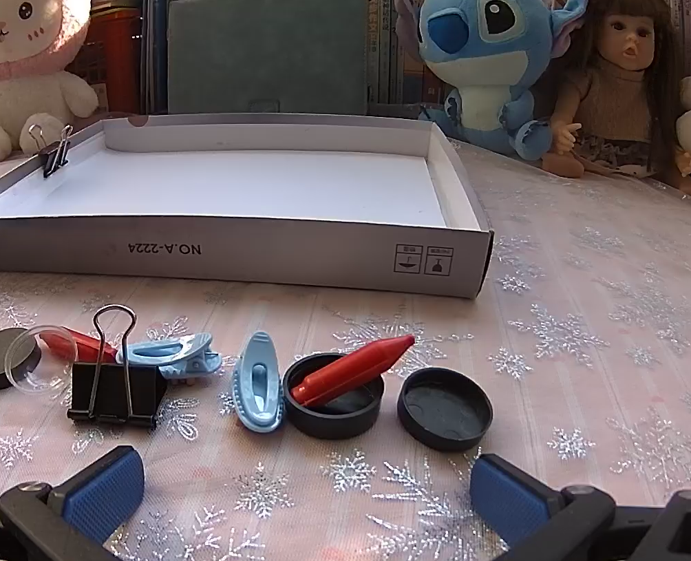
The camera is separated from the empty white box at <219, 255> by 0.233 m.
Relative to the camera, the spot at <239, 105> is deeper than the spot at <334, 124> by 0.096 m.
Compared with the worktop at <625, 337>, the spot at <424, 135> is farther from the lens by 0.196 m.
In the comparison between the spot at <134, 276> and the spot at <283, 58>, the closer to the camera is the spot at <134, 276>.
